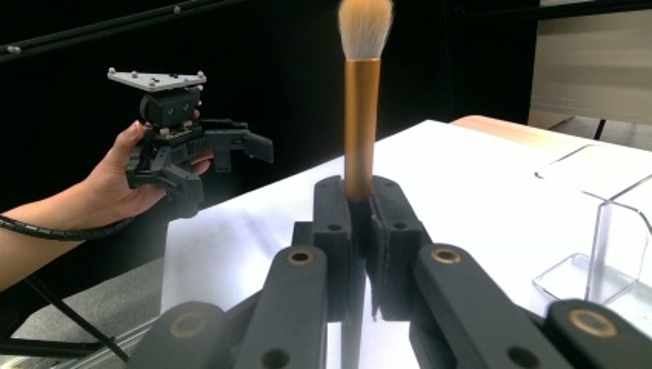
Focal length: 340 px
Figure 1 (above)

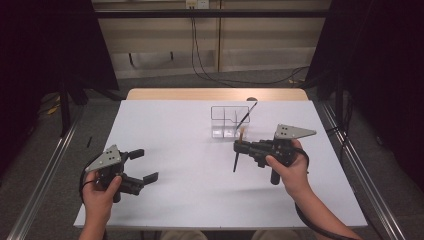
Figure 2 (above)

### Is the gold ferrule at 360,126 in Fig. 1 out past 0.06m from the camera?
Yes.

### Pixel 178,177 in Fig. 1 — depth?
About 0.27m.

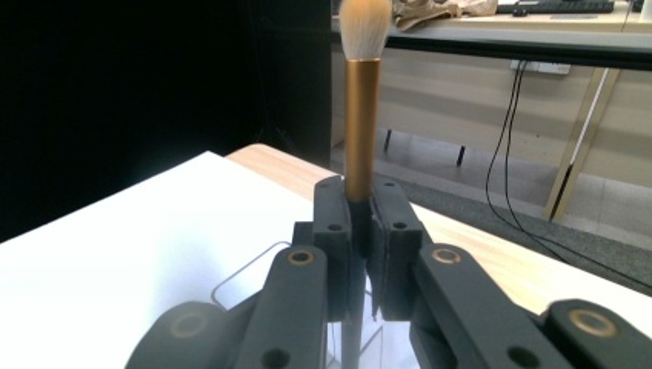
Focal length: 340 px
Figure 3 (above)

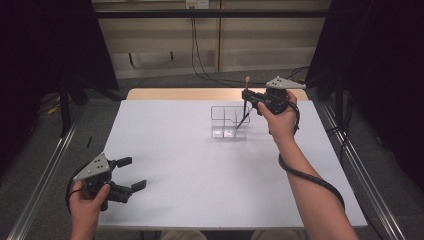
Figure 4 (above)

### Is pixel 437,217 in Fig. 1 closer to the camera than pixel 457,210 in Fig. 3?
Yes.

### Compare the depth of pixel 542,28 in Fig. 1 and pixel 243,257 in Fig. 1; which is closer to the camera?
Pixel 243,257 in Fig. 1.

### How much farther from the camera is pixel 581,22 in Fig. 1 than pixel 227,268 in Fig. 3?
0.94m.

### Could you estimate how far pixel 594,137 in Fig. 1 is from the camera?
About 1.65m.

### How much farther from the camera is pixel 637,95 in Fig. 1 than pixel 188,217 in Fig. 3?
0.81m.

